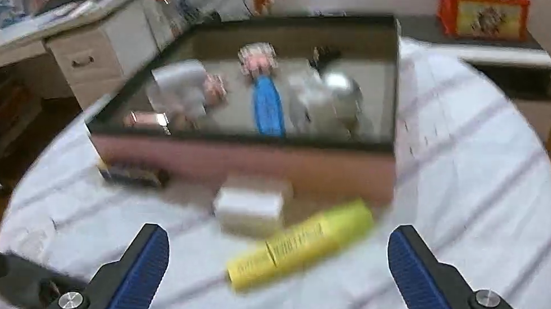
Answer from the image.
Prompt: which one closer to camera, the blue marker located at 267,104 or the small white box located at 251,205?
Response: the small white box

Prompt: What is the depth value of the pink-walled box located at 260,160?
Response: ~25.3 centimeters

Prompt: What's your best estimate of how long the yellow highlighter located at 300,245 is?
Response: ~10.5 centimeters

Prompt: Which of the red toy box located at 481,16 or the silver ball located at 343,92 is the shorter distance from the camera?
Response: the silver ball

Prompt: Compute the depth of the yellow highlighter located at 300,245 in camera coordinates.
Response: ~21.8 centimeters

